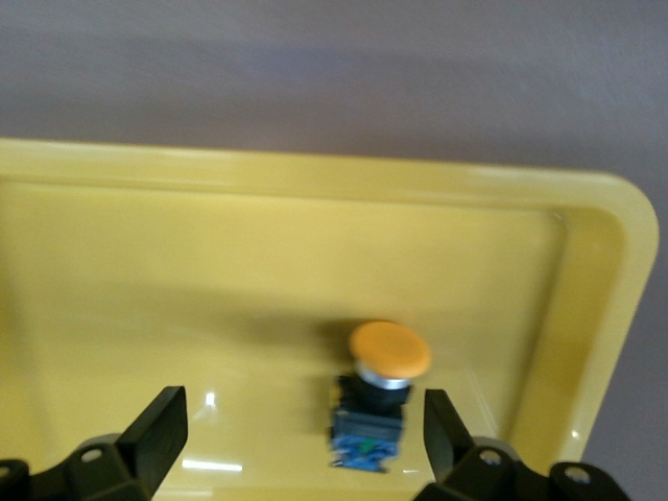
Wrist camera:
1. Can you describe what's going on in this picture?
A black two-fingered gripper is held over a shiny yellow tray resting on a plain grey surface. Between its fingers, inside the tray, is a small part with a rounded orange top, a silvery ring and a black and blue body. The picture is a little blurry, and bright reflections show on the tray.
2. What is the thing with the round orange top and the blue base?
It looks like a push-button switch with an orange mushroom-shaped head.
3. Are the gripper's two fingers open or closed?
Open, with a gap between them
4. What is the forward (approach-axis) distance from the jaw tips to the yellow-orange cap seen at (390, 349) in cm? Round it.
4
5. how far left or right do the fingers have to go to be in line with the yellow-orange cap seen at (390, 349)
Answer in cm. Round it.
right 4
